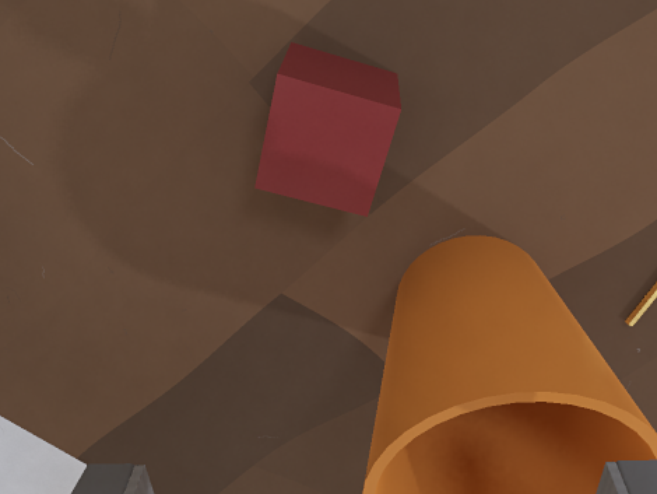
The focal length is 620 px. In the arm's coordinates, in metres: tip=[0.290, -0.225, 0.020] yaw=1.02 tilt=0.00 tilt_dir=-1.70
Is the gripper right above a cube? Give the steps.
Cube: pixel (329, 129)
Spot straight below the gripper: (374, 228)
Offset right in the image ≈ -0.012 m
Offset up in the image ≈ 0.047 m
Image right, in the arm's axes = (cos(yaw), sin(yaw)) = (cos(1.02), sin(1.02)) = (0.523, 0.852)
Image up, in the arm's axes = (-sin(yaw), cos(yaw)) = (-0.852, 0.523)
Move = offset right × image right + offset up × image up = -0.012 × (0.523, 0.852) + 0.047 × (-0.852, 0.523) = (-0.046, 0.014) m
Target = tip + move = (0.290, -0.225) + (-0.046, 0.014) = (0.244, -0.211) m
Distance to move = √((-0.046)² + 0.014²) = 0.048 m
Lined up (within 0.02 m)? 0.048 ≥ 0.02, so no
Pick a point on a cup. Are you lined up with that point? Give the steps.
Cup: pixel (501, 461)
Spot straight below the gripper: (374, 228)
Offset right in the image ≈ 0.042 m
Offset up in the image ≈ -0.060 m
Image right, in the arm's axes = (cos(yaw), sin(yaw)) = (cos(1.02), sin(1.02)) = (0.523, 0.852)
Image up, in the arm's axes = (-sin(yaw), cos(yaw)) = (-0.852, 0.523)
Move = offset right × image right + offset up × image up = 0.042 × (0.523, 0.852) + (-0.060) × (-0.852, 0.523) = (0.073, 0.004) m
Target = tip + move = (0.290, -0.225) + (0.073, 0.004) = (0.363, -0.221) m
Distance to move = √(0.073² + 0.004²) = 0.073 m
Lined up (within 0.02 m)? 0.073 ≥ 0.02, so no
